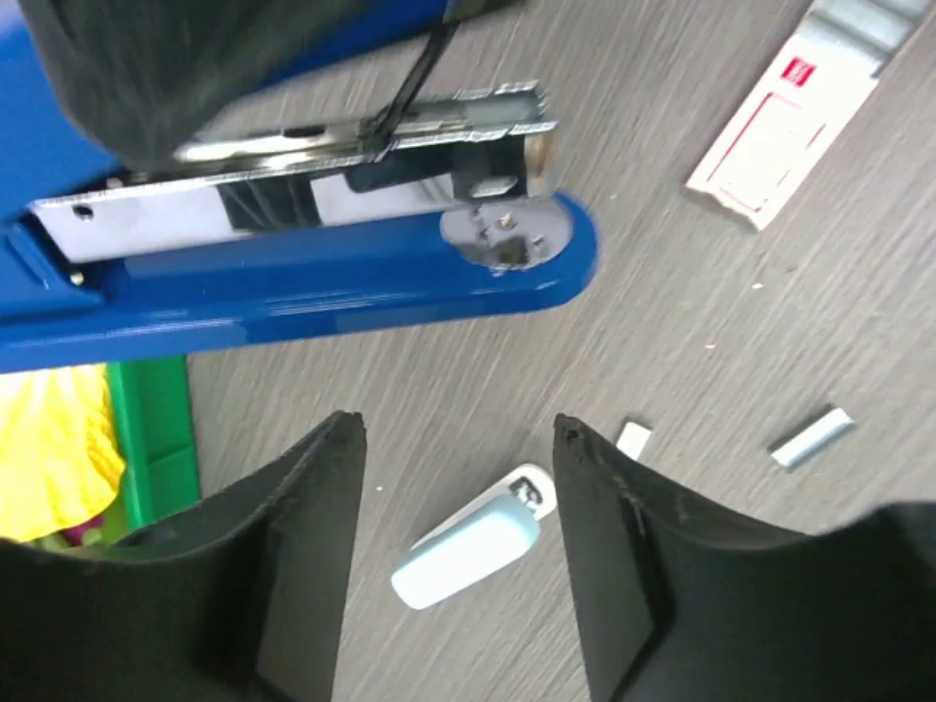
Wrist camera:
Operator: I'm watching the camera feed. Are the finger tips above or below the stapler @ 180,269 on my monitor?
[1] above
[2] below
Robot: 2
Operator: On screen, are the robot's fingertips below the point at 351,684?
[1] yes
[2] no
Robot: 2
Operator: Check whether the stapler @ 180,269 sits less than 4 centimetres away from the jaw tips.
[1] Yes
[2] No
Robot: 2
